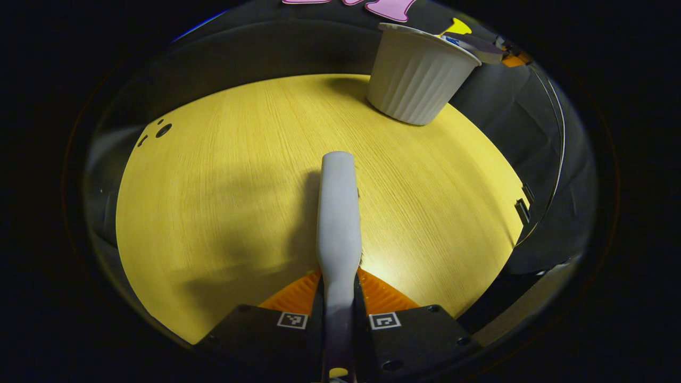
Please report the distance between the lens and point x=261, y=173. No need to be exact. Roughly 19 centimeters.
How far from the camera would you say point x=259, y=183 is? No need to be exact. Depth: 19 centimeters.
If I'm looking through this camera, how far away is point x=473, y=152? No need to be exact. I'd estimate 33 centimeters.
